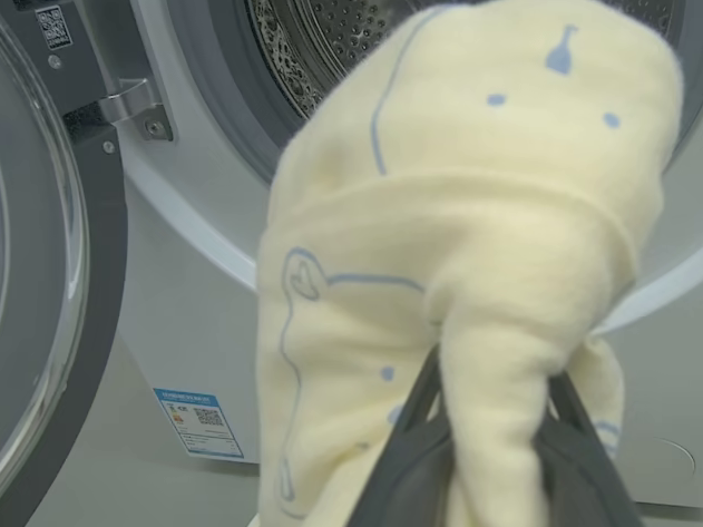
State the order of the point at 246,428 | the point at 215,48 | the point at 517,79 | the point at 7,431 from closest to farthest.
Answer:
the point at 517,79 < the point at 7,431 < the point at 215,48 < the point at 246,428

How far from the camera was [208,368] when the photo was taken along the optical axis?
21.39 inches

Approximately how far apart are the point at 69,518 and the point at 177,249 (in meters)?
0.378

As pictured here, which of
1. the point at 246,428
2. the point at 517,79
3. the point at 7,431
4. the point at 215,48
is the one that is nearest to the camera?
the point at 517,79

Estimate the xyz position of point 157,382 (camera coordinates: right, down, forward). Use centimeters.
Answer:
(-18.1, 11.6, 58.1)

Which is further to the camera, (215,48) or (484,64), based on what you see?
(215,48)

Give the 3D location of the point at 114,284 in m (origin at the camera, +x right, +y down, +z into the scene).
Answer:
(-0.148, 0.014, 0.394)

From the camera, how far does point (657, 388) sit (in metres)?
0.399

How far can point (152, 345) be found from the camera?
1.788 feet

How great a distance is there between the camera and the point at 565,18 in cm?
8.0

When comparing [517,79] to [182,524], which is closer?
[517,79]

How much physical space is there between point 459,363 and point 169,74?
35.9 cm

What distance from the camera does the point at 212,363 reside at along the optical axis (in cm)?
53.8

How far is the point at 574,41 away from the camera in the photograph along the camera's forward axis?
79mm

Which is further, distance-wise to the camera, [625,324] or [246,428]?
[246,428]

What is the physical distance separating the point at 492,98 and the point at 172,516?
650 mm

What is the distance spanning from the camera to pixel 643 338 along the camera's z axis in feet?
1.226

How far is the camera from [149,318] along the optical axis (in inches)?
20.49

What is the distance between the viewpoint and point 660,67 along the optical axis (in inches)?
3.15

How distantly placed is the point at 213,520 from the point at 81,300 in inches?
16.72

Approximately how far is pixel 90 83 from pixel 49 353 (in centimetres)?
16.9

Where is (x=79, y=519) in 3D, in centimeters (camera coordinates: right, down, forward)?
(-28.1, 27.1, 64.5)
